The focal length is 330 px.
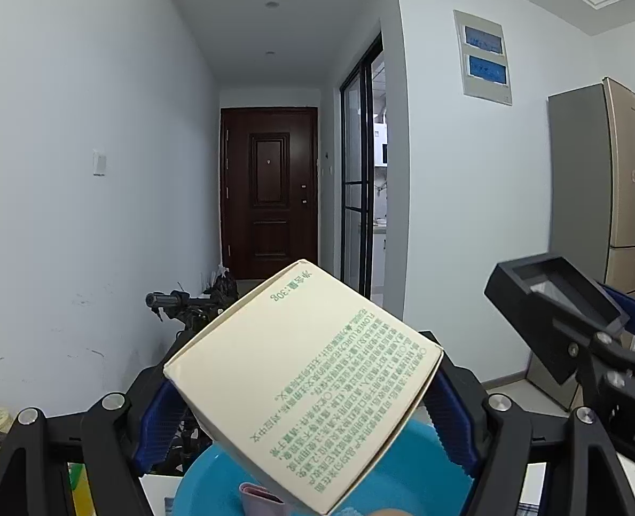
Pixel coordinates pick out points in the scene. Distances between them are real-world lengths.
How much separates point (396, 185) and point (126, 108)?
1.31 meters

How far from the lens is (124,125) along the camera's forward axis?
114.4cm

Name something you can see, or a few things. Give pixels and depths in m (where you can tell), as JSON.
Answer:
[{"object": "blue basin", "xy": [211, 506], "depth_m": 0.275}, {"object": "dark door", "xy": [268, 191], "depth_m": 3.919}, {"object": "pink cup", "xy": [266, 509], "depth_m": 0.299}, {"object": "fridge", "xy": [611, 218]}]

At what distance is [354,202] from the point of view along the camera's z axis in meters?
2.70

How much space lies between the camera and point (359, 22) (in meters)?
1.88

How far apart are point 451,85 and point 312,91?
2.80 metres

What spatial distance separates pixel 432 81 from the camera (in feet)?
4.30

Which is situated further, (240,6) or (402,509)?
(240,6)

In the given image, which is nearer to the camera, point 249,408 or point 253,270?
point 249,408

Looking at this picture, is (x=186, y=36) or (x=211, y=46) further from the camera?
(x=211, y=46)

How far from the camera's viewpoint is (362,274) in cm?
256.9

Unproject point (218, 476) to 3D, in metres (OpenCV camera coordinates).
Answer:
(-0.114, 0.261, 0.315)

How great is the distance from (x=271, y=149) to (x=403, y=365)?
4014mm

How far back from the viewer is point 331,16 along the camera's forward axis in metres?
1.89

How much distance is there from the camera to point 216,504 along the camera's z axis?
0.28 metres

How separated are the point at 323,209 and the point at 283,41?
6.410ft

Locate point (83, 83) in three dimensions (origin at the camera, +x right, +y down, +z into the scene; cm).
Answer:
(-76.5, -57.0, 75.7)

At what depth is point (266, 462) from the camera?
63mm
